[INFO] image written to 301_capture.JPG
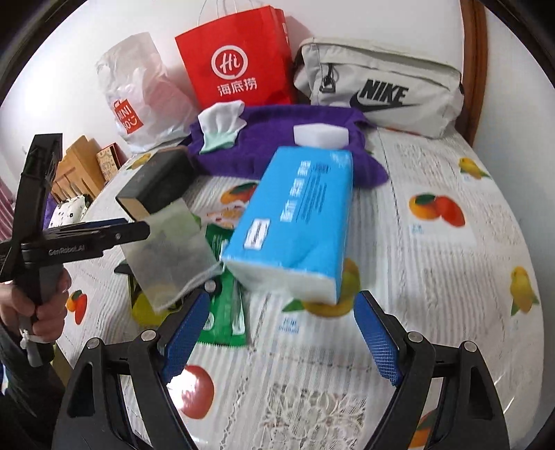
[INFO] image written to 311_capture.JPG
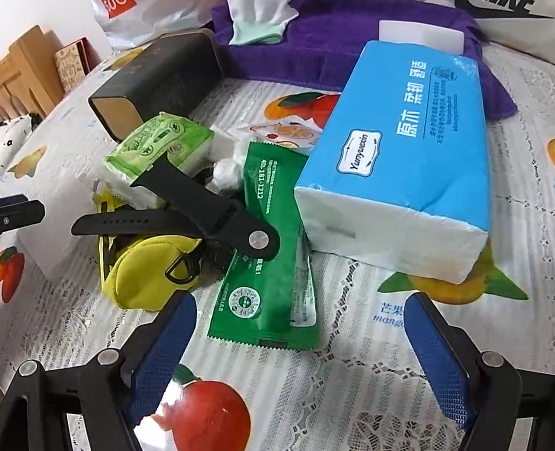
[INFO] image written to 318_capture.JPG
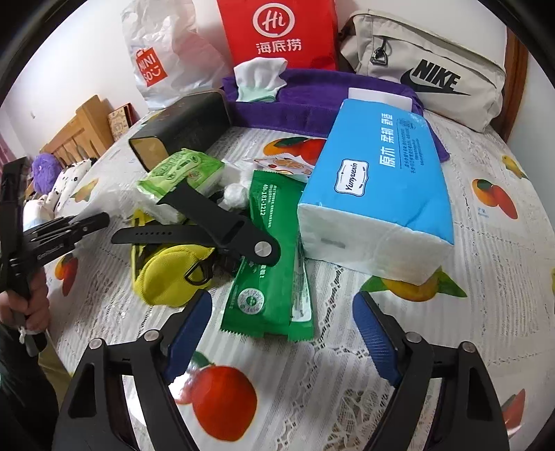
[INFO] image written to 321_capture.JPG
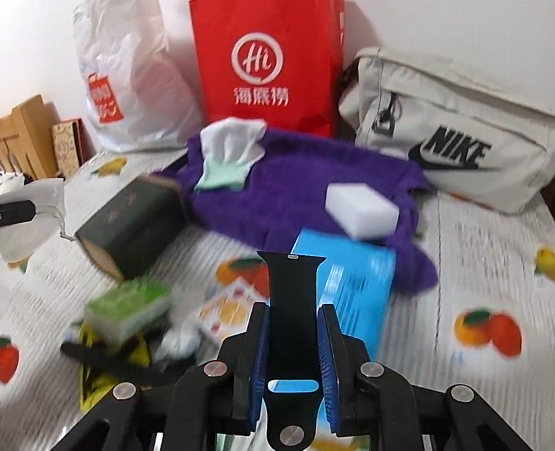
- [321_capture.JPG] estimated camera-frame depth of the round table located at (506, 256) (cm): 29.1
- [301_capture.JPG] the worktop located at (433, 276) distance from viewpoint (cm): 16.7
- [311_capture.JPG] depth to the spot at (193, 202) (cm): 17.0
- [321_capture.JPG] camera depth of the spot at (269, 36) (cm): 38.1
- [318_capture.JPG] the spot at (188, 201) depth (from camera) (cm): 13.8
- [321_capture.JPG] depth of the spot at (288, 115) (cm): 46.2
